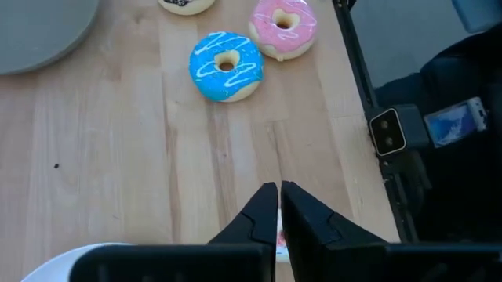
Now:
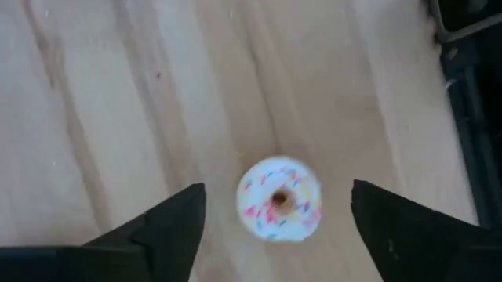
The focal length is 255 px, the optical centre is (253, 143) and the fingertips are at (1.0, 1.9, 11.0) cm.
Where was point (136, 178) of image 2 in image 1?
[201, 213]
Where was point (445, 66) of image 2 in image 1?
[382, 170]
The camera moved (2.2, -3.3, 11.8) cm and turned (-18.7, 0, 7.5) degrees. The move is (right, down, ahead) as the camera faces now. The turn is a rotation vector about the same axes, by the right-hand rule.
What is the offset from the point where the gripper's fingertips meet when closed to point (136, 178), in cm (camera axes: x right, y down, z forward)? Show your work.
In image 1: (201, 213)
Lens distortion: small
Without the rotation = (201, 213) rotated by (18.7, 0, -7.5) degrees = (207, 134)
Parallax in x = 207 − 136 = 71 px
Pixels from centre = 207 − 253 = -46 px
Depth = (focal length × move right − pixels from centre × move ahead) ÷ parallax = (255 × 2.2 − (-46) × 11.8) ÷ 71 = (561 − (-542.8)) ÷ 71 = 1103.8 ÷ 71 = 15.5 cm
Right of the camera = (x − centre x) × depth ÷ focal length = (136 − 253) × 15.5 ÷ 255 = -7.1 cm
Down from the camera = (y − centre y) × depth ÷ focal length = (178 − 143) × 15.5 ÷ 255 = 2.1 cm
From the fingertips = (right, down, depth) − fingertips = (-7.1, 2.1, 15.5) − (1.0, 1.9, 11.0) = (-8.1, 0.2, 4.5) cm
Between the fingers? no
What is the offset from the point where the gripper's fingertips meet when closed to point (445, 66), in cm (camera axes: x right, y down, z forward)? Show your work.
In image 1: (382, 170)
Lens distortion: small
Without the rotation = (382, 170) rotated by (18.7, 0, -7.5) degrees = (383, 68)
Parallax in x = 383 − 445 = -62 px
Pixels from centre = 383 − 253 = 130 px
Depth = (focal length × move right − pixels from centre × move ahead) ÷ parallax = (255 × 2.2 − 130 × 11.8) ÷ (-62) = (561 − 1534) ÷ (-62) = -973 ÷ (-62) = 15.7 cm
Right of the camera ≈ 12.1 cm
Down from the camera ≈ -4.8 cm
From the fingertips = (right, down, depth) − fingertips = (12.1, -4.8, 15.7) − (1.0, 1.9, 11.0) = (11.1, -6.7, 4.7) cm
Between the fingers? no
